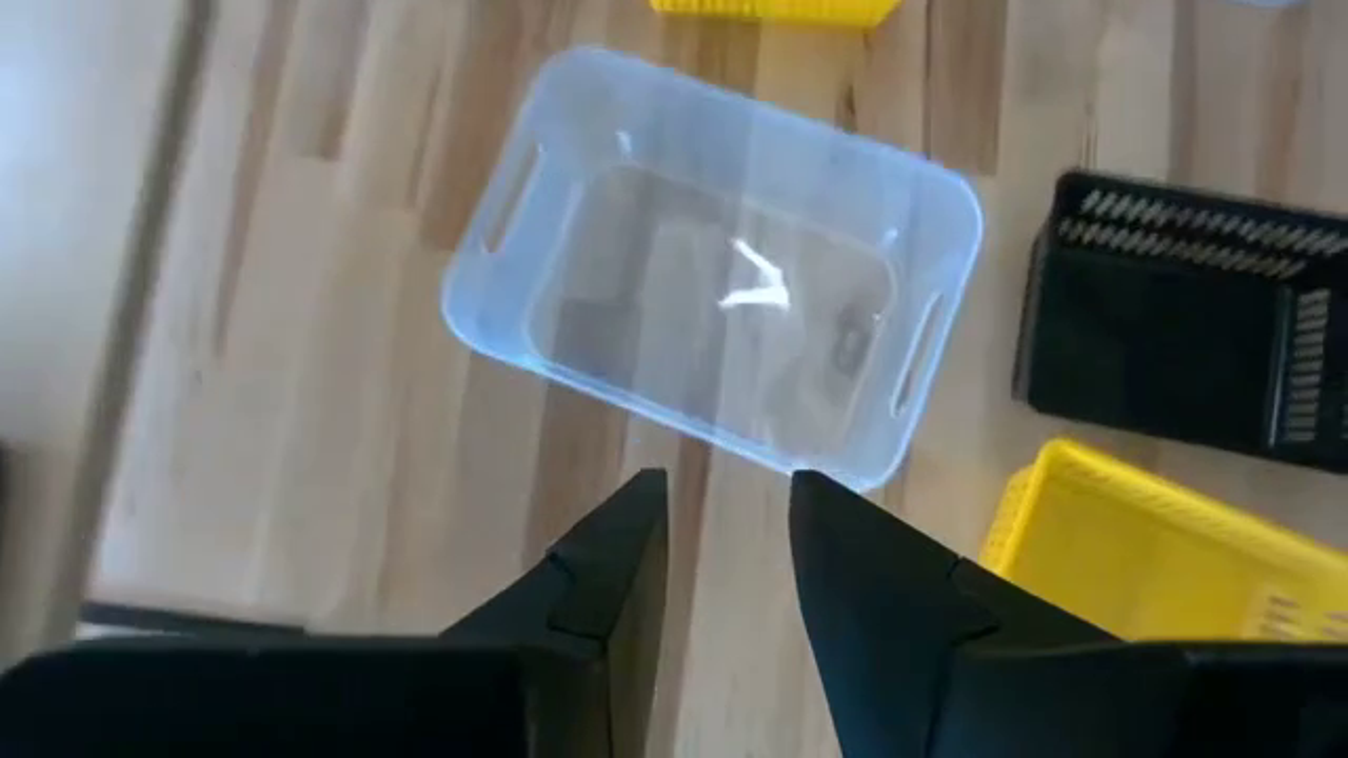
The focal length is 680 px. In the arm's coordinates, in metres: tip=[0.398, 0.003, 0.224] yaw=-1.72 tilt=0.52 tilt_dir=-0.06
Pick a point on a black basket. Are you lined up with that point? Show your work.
Black basket: pixel (1182, 346)
Going straight down, the gripper lands at: (726, 501)
Gap right in the picture ≈ 0.234 m
Gap up in the picture ≈ 0.076 m
Picture right, in the arm's axes = (cos(yaw), sin(yaw)) = (cos(-1.72), sin(-1.72)) = (-0.149, -0.989)
Picture up, in the arm's axes = (-sin(yaw), cos(yaw)) = (0.989, -0.149)
Move = gap right * picture right + gap up * picture up = 0.234 * (-0.149, -0.989) + 0.076 * (0.989, -0.149) = (0.040, -0.243) m
Target = tip + move = (0.398, 0.003) + (0.040, -0.243) = (0.438, -0.240) m
Length of the move = sqrt(0.040^2 + (-0.243)^2) = 0.246 m
Lined up (within 0.02 m)? 0.246 >= 0.02, so no
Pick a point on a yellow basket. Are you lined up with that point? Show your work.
Yellow basket: pixel (1144, 556)
Going straight down, the gripper lands at: (726, 501)
Gap right in the picture ≈ 0.205 m
Gap up in the picture ≈ -0.029 m
Picture right, in the arm's axes = (cos(yaw), sin(yaw)) = (cos(-1.72), sin(-1.72)) = (-0.149, -0.989)
Picture up, in the arm's axes = (-sin(yaw), cos(yaw)) = (0.989, -0.149)
Move = gap right * picture right + gap up * picture up = 0.205 * (-0.149, -0.989) + (-0.029) * (0.989, -0.149) = (-0.059, -0.198) m
Target = tip + move = (0.398, 0.003) + (-0.059, -0.198) = (0.339, -0.195) m
Length of the move = sqrt((-0.059)^2 + (-0.198)^2) = 0.207 m
Lined up (within 0.02 m)? 0.207 >= 0.02, so no
